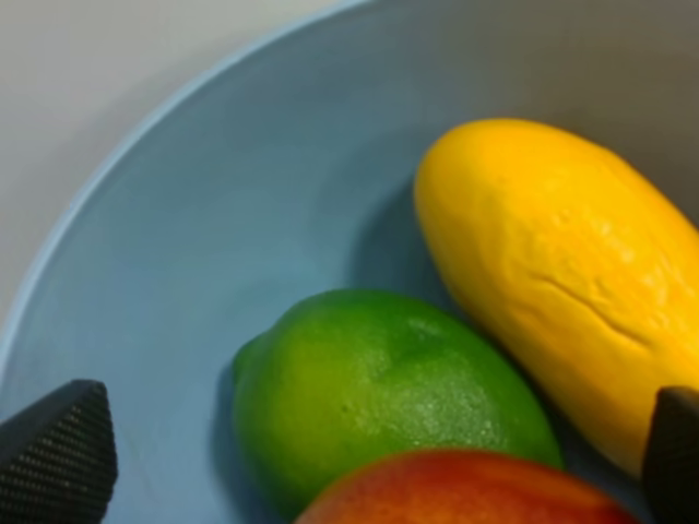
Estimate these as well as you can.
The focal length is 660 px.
tcp to the yellow-orange mango along the approach axis, how far
Reply in plain English.
1.5 inches in the pointing direction.

How close are the fingertips to the green lime, distance-wise? Reply in plain English.
1.0 inches, roughly.

Is the yellow-orange mango rightward of where the gripper currently is?
Yep

